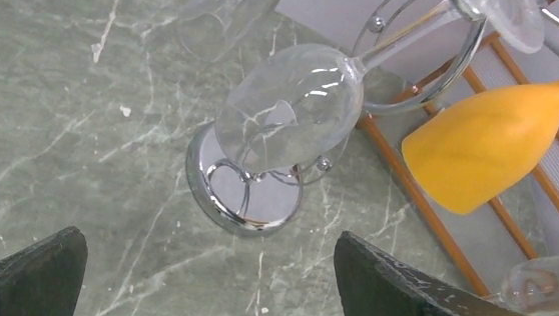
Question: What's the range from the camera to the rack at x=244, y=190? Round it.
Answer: The camera is 48 centimeters from the rack at x=244, y=190.

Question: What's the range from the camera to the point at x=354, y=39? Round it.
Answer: The camera is 73 centimeters from the point at x=354, y=39.

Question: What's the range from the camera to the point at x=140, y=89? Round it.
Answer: The camera is 48 centimeters from the point at x=140, y=89.

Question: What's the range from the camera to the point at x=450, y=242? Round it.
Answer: The camera is 64 centimeters from the point at x=450, y=242.

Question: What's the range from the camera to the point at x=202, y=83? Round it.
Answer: The camera is 53 centimeters from the point at x=202, y=83.

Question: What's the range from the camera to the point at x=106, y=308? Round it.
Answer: The camera is 36 centimeters from the point at x=106, y=308.

